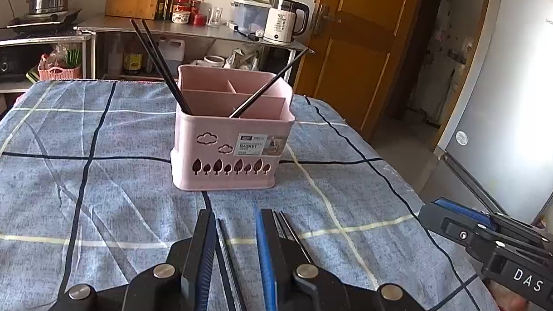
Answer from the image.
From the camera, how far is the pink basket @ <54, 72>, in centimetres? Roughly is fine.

111 cm

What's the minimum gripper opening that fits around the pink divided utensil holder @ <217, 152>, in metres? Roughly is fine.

0.15 m

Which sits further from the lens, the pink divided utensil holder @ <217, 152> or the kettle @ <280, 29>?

The kettle

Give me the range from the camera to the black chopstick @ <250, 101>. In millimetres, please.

338 mm

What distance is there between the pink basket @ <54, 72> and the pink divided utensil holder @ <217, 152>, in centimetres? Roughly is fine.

121 cm

